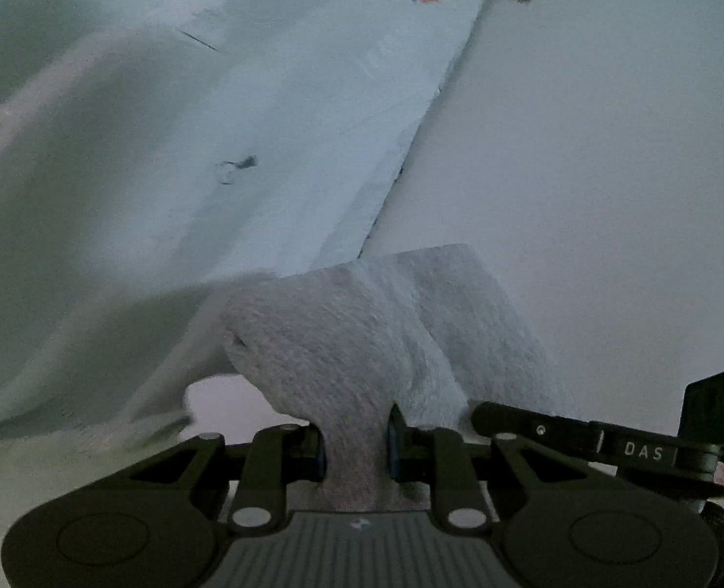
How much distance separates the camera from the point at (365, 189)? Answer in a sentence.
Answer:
The z-distance from the camera to the point at (365, 189) is 56.9 cm.
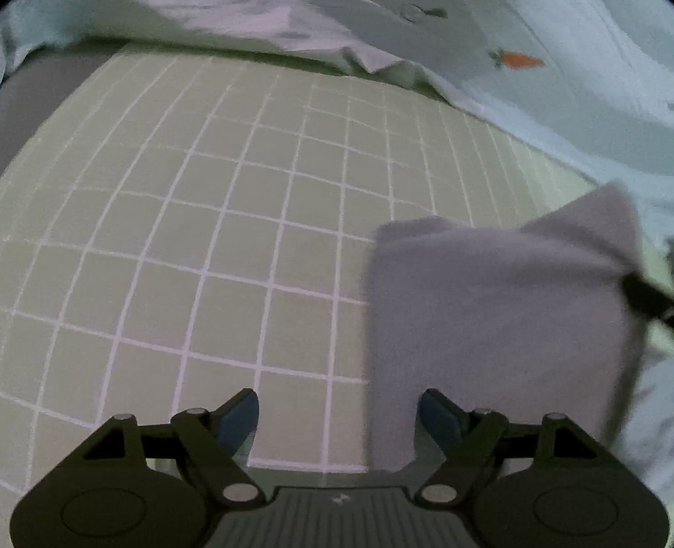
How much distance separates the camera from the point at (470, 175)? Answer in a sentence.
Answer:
The z-distance from the camera to the point at (470, 175) is 27.4 cm.
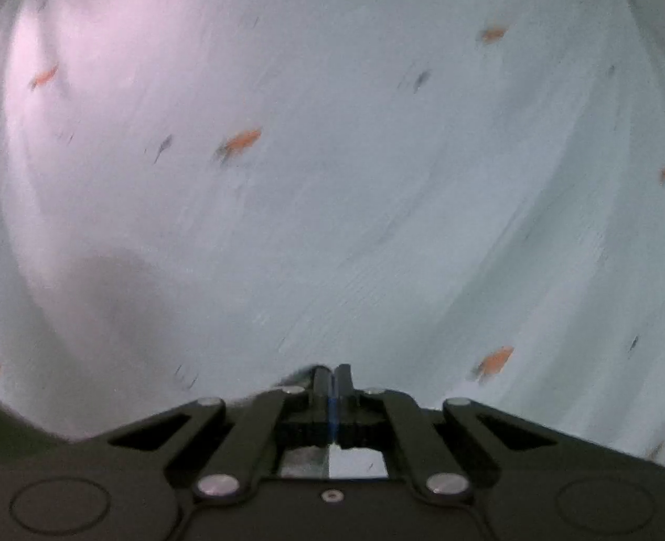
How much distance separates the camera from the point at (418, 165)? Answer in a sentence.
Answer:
The z-distance from the camera to the point at (418, 165) is 47.7 cm.
